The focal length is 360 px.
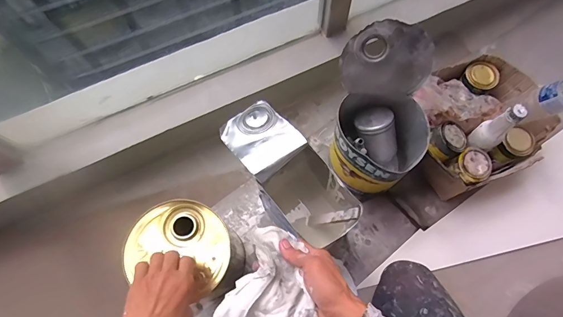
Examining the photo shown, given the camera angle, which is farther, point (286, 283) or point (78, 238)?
point (78, 238)

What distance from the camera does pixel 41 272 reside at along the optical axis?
2.528 feet

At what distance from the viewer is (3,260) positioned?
756mm

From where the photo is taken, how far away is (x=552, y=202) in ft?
2.60

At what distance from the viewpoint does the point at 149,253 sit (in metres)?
0.56

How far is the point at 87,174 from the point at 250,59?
0.43 meters

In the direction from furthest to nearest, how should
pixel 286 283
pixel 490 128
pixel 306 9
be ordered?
pixel 306 9 → pixel 490 128 → pixel 286 283

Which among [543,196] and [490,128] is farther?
[543,196]

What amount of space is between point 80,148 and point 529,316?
3.006 feet

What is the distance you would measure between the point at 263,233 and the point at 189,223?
15.2cm

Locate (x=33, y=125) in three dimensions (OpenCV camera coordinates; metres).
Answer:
(-0.443, -0.056, 0.687)

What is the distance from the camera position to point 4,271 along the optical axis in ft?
2.46

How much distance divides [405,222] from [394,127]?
0.709ft

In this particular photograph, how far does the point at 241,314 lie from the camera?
44.4 centimetres

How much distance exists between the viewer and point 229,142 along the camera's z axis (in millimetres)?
583

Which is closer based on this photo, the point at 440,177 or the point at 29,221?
the point at 440,177

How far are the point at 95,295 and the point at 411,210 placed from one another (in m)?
0.70

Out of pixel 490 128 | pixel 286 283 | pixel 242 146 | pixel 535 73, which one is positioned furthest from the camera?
pixel 535 73

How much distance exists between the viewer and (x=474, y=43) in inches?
35.62

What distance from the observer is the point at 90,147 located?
0.72 metres

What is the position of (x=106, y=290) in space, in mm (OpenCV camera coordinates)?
(-369, 283, 771)

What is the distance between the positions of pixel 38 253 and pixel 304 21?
2.446ft

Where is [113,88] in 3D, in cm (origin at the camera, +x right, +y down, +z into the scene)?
(-30.9, -12.7, 70.0)
